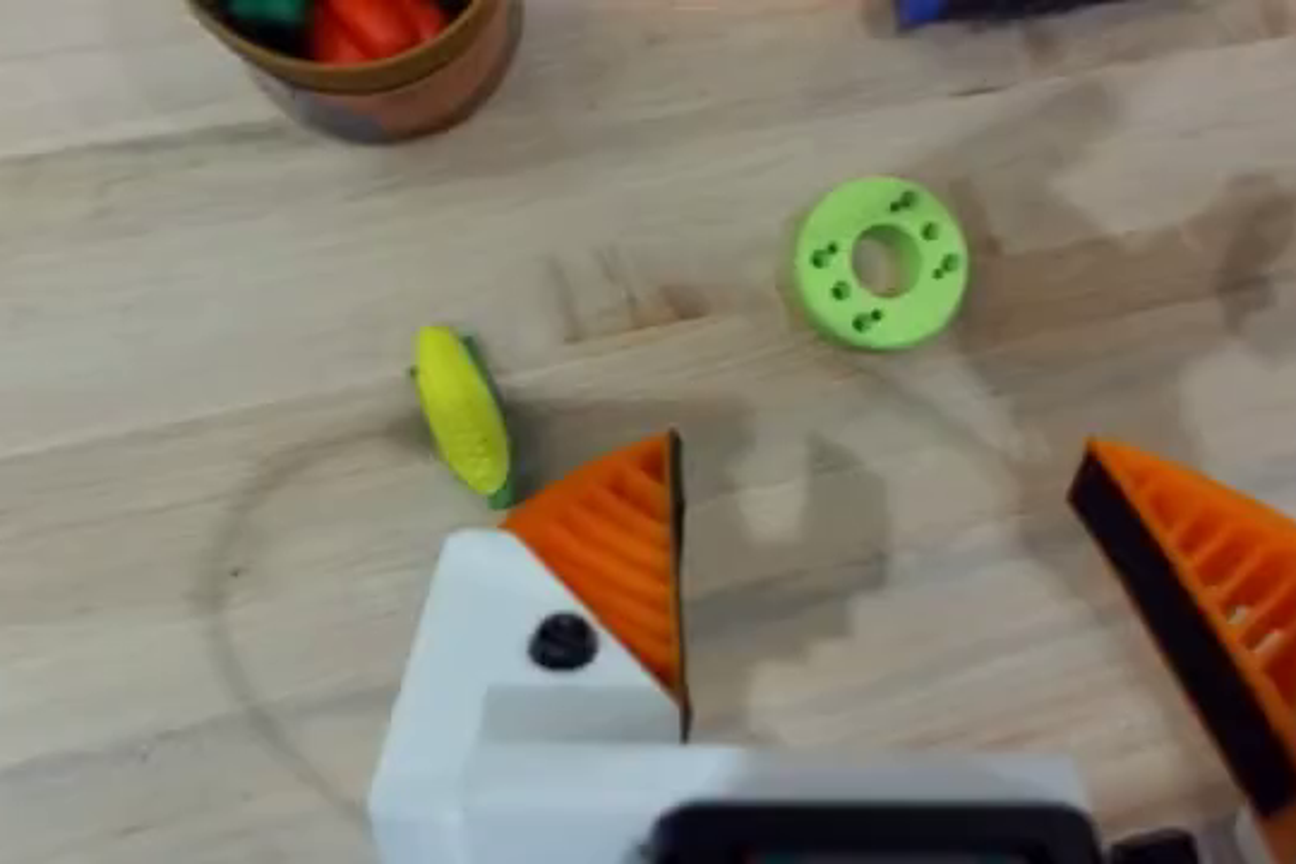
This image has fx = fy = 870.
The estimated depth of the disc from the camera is 0.459m.
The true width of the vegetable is 0.035m.
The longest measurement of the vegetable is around 0.088m.
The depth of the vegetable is 0.400m.
